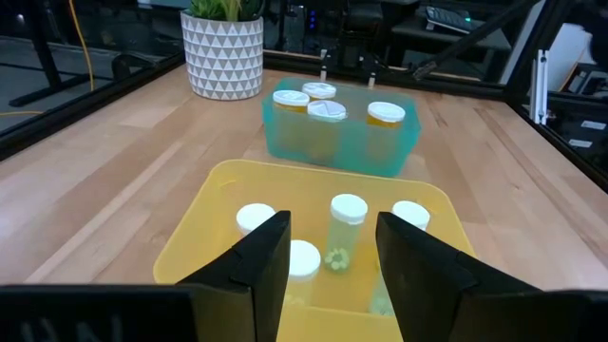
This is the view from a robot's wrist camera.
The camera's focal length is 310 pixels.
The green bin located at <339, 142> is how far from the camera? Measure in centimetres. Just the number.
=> 36.6
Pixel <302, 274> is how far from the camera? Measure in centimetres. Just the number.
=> 17.7
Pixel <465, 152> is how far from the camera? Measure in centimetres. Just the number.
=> 45.9
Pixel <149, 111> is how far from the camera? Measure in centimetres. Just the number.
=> 47.1
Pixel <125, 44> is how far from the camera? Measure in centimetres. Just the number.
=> 300.4
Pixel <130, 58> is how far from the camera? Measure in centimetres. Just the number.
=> 57.2
